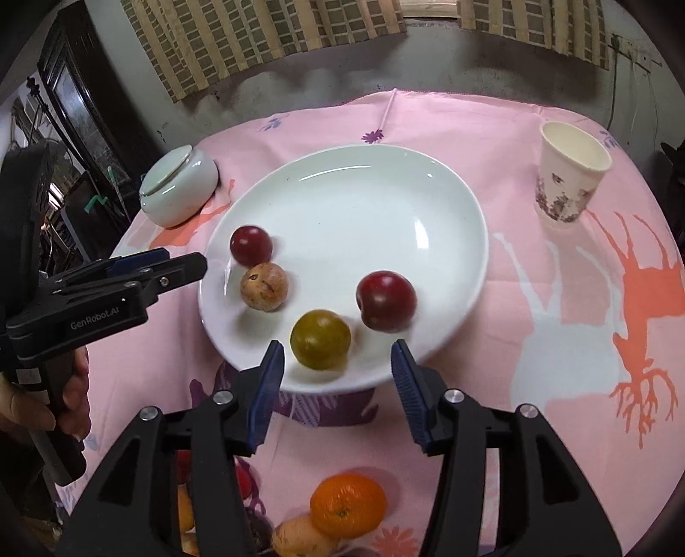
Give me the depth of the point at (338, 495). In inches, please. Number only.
4.4

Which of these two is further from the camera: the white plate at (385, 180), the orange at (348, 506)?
white plate

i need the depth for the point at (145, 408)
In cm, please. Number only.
6.1

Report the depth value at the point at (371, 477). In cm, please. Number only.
13.7

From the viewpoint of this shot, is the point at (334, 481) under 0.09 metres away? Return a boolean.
False

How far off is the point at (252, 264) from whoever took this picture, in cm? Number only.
23.5

